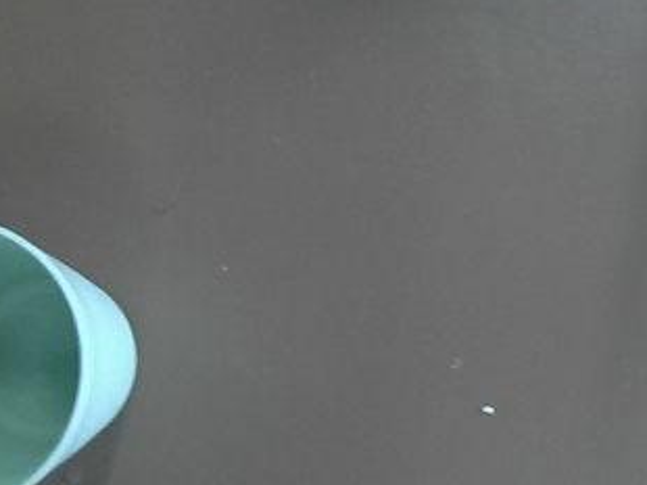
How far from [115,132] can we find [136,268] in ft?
0.156

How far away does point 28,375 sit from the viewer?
334mm

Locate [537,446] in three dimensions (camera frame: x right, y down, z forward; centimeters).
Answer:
(7.2, 6.9, 32.0)

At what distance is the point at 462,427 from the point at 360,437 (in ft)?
0.114

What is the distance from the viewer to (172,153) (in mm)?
340

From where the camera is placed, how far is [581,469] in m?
0.318

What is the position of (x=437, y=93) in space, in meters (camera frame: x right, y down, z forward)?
(0.040, -0.052, 0.335)

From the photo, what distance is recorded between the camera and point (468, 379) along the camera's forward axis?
0.324 metres

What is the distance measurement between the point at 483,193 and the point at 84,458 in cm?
16.2

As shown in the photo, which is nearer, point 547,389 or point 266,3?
point 547,389

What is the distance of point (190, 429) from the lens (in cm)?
32.9

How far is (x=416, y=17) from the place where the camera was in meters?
0.338

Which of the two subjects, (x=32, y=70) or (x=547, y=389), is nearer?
(x=547, y=389)

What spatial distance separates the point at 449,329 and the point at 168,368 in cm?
9.7

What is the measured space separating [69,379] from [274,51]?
0.432 feet

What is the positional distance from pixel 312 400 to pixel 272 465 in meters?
0.025

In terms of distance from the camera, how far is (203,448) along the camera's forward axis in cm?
32.9

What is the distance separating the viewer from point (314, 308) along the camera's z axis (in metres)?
0.330

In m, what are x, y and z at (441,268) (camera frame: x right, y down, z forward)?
(0.040, 0.009, 0.328)

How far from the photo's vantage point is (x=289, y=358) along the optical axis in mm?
329
